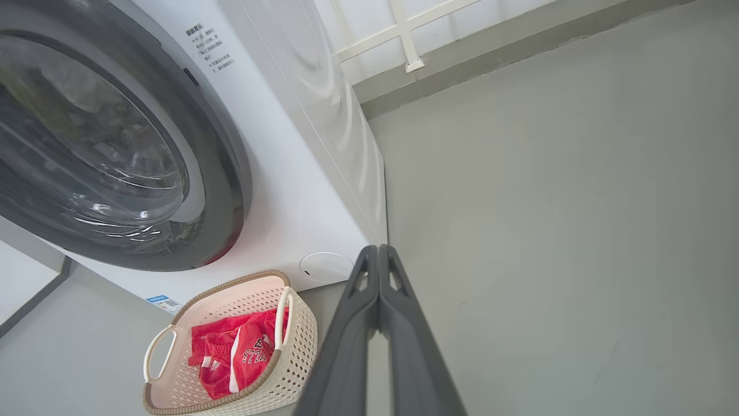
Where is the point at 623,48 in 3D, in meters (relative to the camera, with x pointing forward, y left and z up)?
(0.764, -0.720, 0.443)

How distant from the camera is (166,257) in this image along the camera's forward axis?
1.530ft

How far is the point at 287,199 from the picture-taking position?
1.380ft

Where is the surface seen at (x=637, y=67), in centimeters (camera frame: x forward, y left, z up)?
(68.5, -68.2, 35.0)

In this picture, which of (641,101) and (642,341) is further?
(641,101)

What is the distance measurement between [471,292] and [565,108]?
548 mm

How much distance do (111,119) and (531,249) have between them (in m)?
0.647

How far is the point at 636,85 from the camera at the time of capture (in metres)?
0.642

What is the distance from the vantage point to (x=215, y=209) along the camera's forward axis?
0.393 meters

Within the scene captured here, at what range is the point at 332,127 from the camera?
0.471 meters

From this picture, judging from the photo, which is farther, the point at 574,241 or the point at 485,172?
the point at 485,172

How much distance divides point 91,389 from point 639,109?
147.1 cm

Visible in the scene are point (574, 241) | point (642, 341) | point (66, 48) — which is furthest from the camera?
point (574, 241)

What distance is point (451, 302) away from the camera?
470 mm

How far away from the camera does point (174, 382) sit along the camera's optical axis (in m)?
0.485

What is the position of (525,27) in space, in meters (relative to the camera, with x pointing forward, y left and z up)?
(0.947, -0.537, 0.609)

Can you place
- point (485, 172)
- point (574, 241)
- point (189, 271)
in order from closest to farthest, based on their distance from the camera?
point (574, 241)
point (189, 271)
point (485, 172)

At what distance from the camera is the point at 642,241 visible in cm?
41.1

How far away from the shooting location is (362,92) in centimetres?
106.4

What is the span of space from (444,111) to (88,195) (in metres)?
0.894

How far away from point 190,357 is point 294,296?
27.1cm

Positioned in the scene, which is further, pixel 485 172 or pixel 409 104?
pixel 409 104

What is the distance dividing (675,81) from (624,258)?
51.9cm
